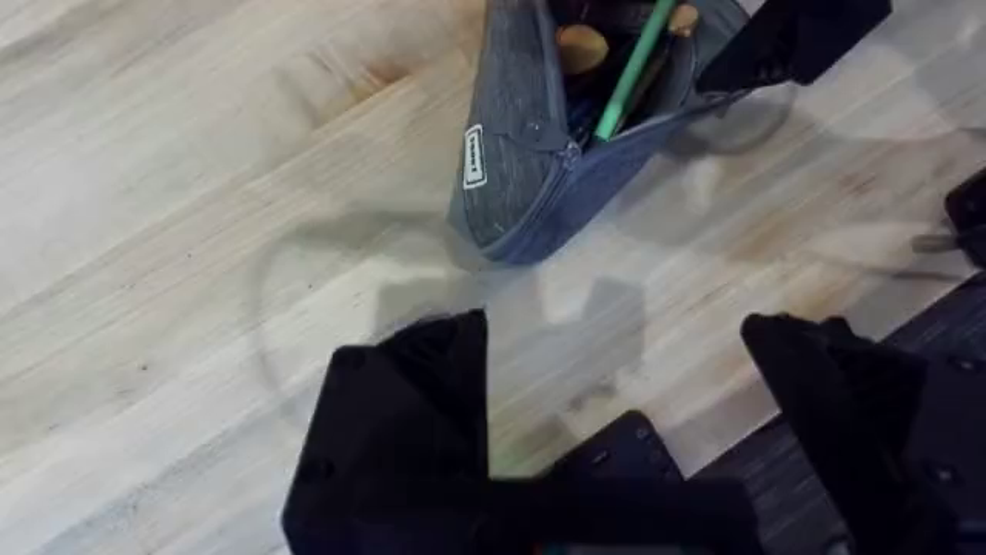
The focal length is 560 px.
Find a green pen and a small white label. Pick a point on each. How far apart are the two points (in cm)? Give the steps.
Green pen: at (655, 25), depth: about 34.8 cm
Small white label: at (473, 168), depth: about 35.3 cm
Difference across the image: about 14.3 cm
Depth difference = 35.3 - 34.8 = 0.5 cm
Distance = sqrt(difference across the image^2 + depth difference^2) = sqrt(14.3^2 + 0.5^2) = 14.3 cm
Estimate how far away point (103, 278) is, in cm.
36.1
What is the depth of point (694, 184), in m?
0.42
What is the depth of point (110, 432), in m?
0.37
